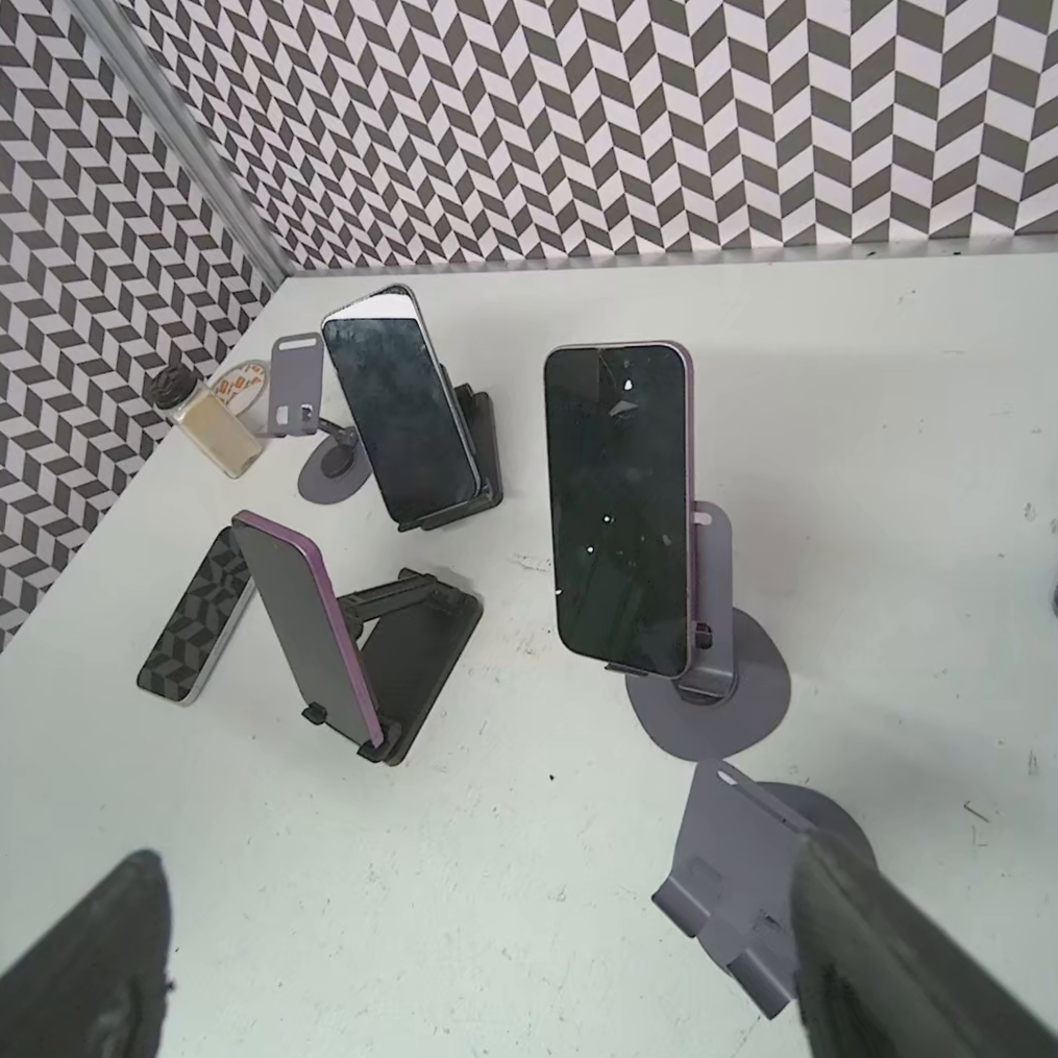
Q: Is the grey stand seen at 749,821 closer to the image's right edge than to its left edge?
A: yes
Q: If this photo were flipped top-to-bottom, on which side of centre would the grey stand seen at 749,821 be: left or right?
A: right
